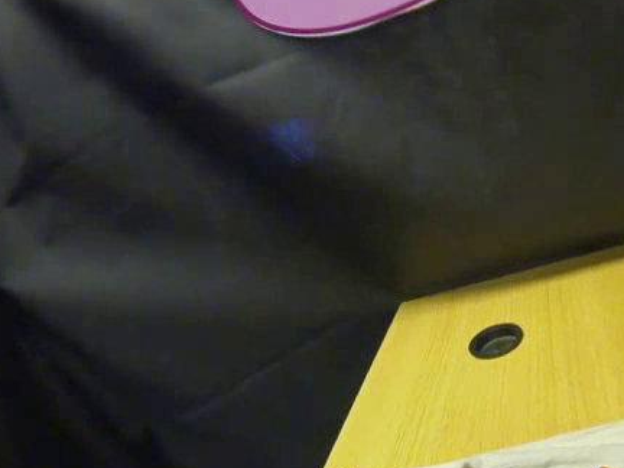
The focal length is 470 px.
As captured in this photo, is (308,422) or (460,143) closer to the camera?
(460,143)

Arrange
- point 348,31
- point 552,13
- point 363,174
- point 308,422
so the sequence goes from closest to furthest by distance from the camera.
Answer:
point 552,13, point 348,31, point 363,174, point 308,422

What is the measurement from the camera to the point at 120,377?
0.614m

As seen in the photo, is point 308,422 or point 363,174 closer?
point 363,174

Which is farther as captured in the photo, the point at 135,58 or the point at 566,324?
the point at 135,58

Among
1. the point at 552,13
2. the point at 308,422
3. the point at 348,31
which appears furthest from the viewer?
the point at 308,422

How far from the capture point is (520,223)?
44.9cm

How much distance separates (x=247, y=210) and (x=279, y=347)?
20.7cm

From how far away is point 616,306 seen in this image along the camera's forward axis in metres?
0.319

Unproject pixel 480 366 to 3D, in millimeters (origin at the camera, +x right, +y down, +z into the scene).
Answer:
(134, 124, 347)

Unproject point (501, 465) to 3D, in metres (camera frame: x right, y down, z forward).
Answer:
(0.101, 0.154, 0.221)

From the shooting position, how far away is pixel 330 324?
57.9cm

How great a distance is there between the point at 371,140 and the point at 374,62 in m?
0.090

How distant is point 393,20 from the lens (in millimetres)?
385

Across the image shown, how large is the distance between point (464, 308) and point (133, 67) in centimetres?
48.4

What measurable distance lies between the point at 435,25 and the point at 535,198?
0.224 metres

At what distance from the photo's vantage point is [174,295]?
574 millimetres

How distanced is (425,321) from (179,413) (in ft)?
1.345

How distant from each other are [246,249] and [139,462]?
0.397 m

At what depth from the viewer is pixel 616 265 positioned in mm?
383

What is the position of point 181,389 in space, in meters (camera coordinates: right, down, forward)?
(-0.202, 0.238, 0.616)

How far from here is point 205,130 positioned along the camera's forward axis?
0.495 m

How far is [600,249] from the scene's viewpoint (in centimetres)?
43.0
